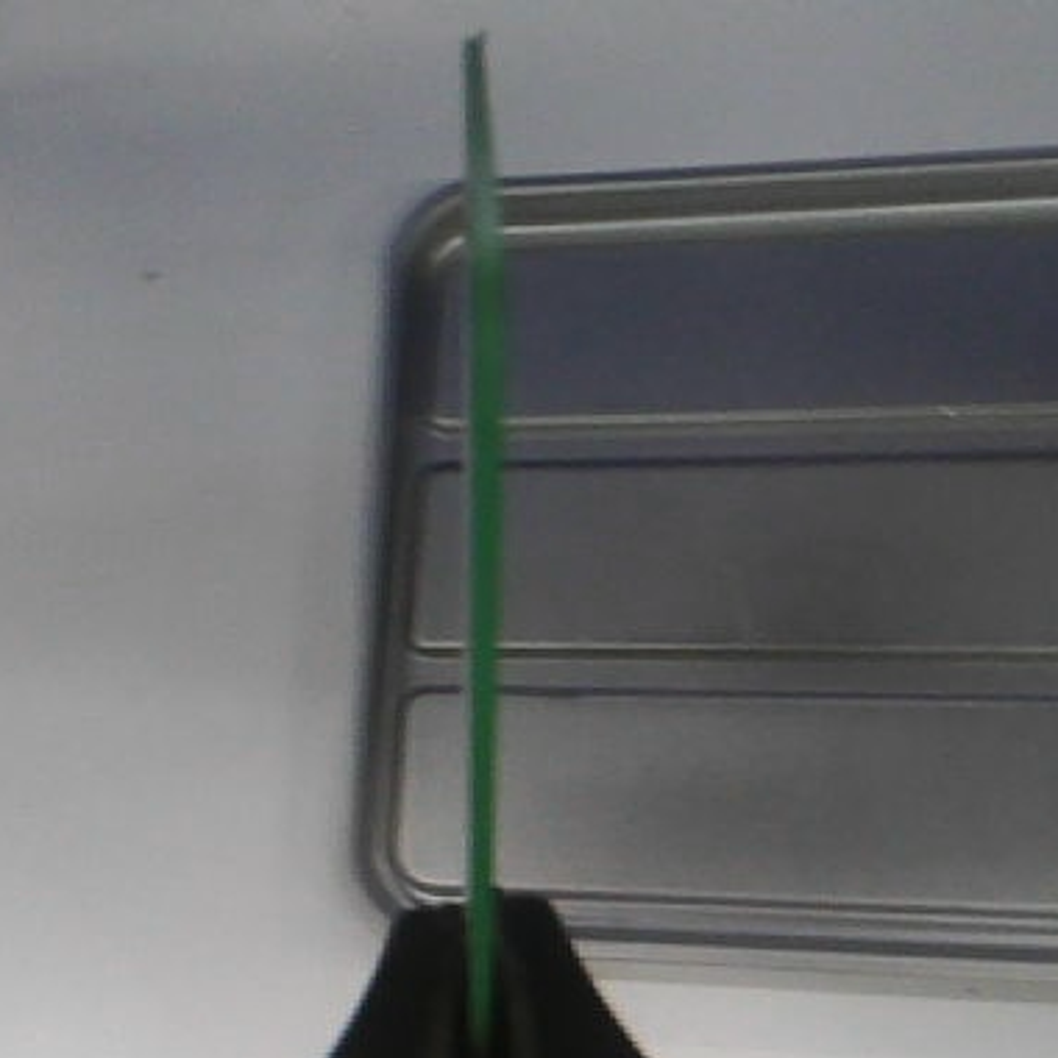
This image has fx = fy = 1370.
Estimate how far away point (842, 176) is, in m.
0.256
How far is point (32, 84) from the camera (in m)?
0.304
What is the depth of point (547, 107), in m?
0.279
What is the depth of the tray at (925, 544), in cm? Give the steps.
Physical size ≈ 14.4 cm
Opposite edges: (925, 160), (925, 961)
Apparent size = 961 - 160 = 801 px
Distance from the camera = focal length * physical size / apparent size = 1370 * 14.4 / 801 = 24.6 cm
